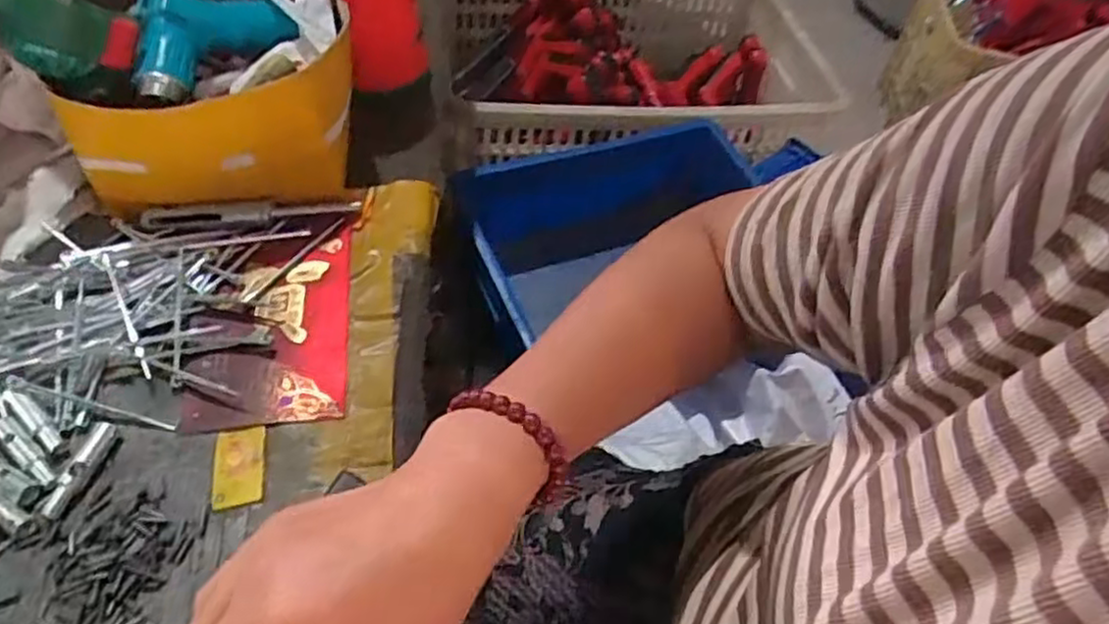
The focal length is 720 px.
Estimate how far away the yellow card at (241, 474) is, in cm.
36.8
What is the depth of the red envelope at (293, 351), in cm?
43.5
